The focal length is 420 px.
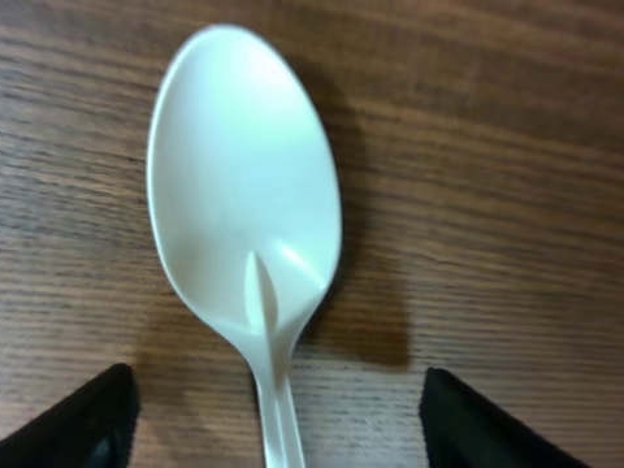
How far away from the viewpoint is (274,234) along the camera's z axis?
0.296ft

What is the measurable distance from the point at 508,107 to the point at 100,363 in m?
0.111

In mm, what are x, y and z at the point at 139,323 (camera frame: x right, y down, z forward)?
(-40, 21, 94)

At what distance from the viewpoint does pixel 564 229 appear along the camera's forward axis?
0.355 feet

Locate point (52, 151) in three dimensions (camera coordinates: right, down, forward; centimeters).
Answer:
(-5.4, -1.7, 8.4)

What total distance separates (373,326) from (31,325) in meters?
0.079

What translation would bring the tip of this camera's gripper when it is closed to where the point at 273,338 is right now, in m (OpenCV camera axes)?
(-0.001, -0.011, 0.000)

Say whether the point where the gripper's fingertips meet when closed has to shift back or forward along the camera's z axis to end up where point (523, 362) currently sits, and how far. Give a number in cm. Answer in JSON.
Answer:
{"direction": "forward", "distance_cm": 1.9}

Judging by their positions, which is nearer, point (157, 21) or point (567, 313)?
point (157, 21)

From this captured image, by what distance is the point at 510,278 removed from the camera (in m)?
0.108

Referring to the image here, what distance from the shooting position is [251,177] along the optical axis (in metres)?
0.086

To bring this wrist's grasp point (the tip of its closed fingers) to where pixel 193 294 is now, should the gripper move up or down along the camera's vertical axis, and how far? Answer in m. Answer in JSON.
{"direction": "up", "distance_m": 0.021}

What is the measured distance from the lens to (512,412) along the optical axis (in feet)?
0.383

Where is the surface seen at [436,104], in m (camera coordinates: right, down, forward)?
(0.027, -0.029, 0.096)

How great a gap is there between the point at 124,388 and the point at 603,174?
0.397 feet

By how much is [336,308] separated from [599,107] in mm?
78

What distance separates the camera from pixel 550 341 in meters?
0.114

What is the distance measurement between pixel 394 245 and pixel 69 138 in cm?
7.5

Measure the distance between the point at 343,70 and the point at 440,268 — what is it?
0.051 m

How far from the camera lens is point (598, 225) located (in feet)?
0.360

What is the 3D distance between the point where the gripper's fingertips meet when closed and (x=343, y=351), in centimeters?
1.9

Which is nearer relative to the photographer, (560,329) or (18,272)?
(18,272)

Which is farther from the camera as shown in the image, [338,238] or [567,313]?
[567,313]

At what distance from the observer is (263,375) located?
0.097 meters

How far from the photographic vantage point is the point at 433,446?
0.295ft
